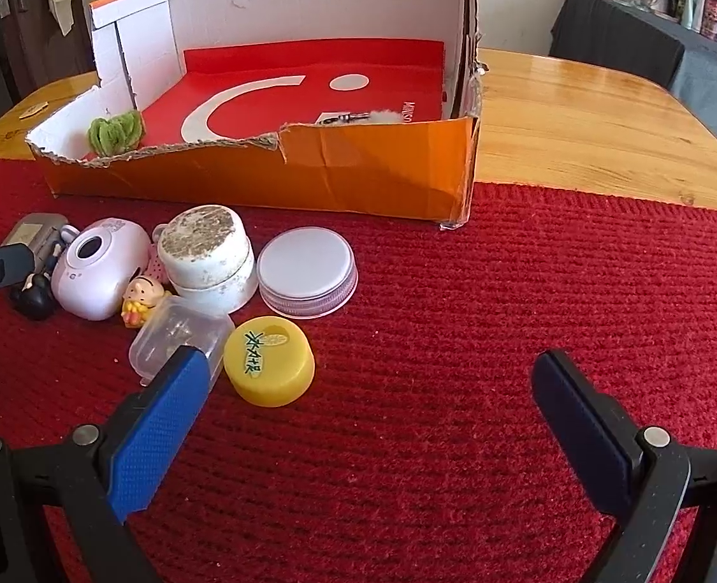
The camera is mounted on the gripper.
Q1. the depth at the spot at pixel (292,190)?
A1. approximately 155 millimetres

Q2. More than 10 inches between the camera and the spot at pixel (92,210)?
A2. no

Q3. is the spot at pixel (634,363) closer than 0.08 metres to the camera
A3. no

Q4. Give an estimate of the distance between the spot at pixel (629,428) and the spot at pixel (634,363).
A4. approximately 63 millimetres

